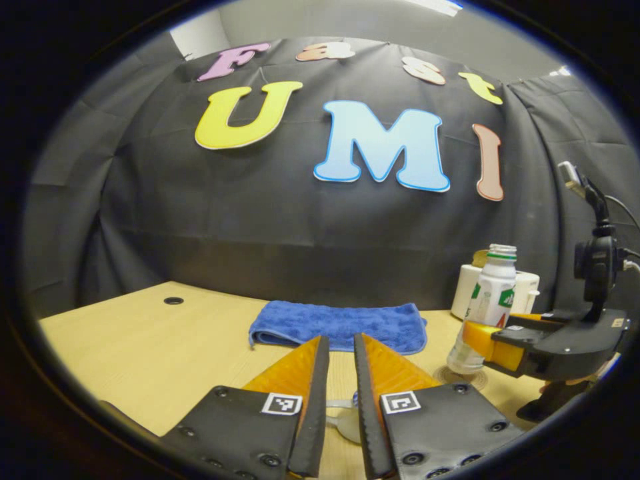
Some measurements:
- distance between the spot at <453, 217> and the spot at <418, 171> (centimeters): 19.9
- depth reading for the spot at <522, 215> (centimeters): 56.4
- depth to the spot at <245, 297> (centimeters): 64.4
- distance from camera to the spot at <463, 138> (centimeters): 57.2
